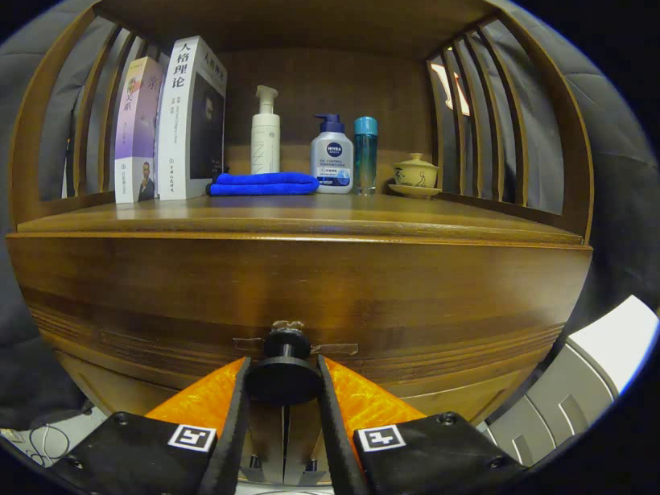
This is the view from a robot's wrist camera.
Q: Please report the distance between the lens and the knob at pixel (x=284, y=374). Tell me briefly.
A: Roughly 0.110 metres.
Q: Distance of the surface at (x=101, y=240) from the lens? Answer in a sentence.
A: That's 0.122 metres.
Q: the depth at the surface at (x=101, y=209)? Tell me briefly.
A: 0.184 metres, roughly.
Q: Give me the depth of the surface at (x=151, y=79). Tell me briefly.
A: Looks like 0.212 metres.
